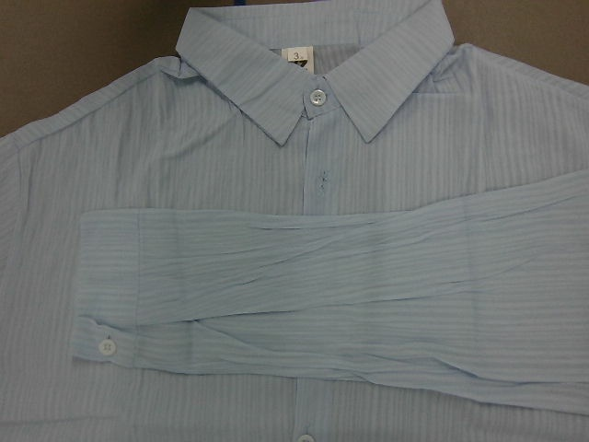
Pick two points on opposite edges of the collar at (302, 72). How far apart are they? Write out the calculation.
True span ≈ 17.9 cm
Endpoints: (201, 76), (431, 68)
Span in pixels = √((431 − 201)² + (76 − 68)²) = 230 px
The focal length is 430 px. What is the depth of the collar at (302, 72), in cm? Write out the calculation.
Depth = focal length × true span ÷ span in pixels = 430 × 17.9 ÷ 230 = 33.5 cm
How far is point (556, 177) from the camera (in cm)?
31.2
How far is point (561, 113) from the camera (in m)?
0.317
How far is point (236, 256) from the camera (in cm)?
32.5
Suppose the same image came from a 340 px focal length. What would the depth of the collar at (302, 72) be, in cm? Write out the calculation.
Depth = focal length × true span ÷ span in pixels = 340 × 17.9 ÷ 230 = 26.5 cm
